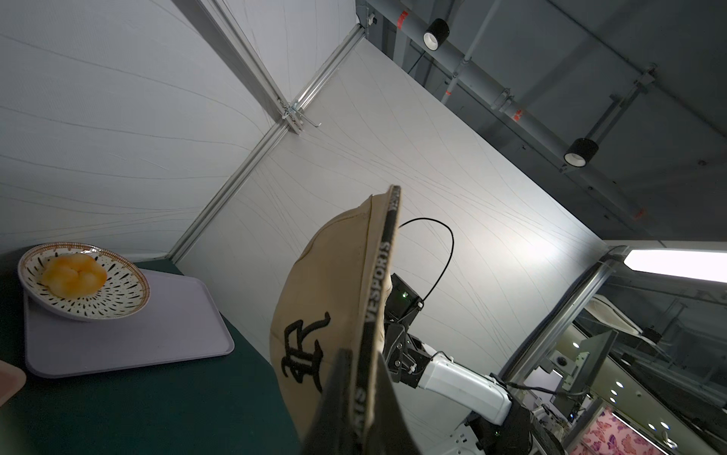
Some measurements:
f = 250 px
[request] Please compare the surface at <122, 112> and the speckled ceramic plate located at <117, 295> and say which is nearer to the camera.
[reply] The surface at <122, 112>.
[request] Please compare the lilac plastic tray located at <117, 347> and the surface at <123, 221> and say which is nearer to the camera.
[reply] The lilac plastic tray located at <117, 347>.
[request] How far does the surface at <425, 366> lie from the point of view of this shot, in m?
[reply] 0.431m.
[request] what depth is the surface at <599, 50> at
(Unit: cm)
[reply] 151.6cm.
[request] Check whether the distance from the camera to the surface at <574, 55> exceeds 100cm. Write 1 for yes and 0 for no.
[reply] 1
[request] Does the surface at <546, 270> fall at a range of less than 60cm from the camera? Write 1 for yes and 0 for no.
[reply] 0
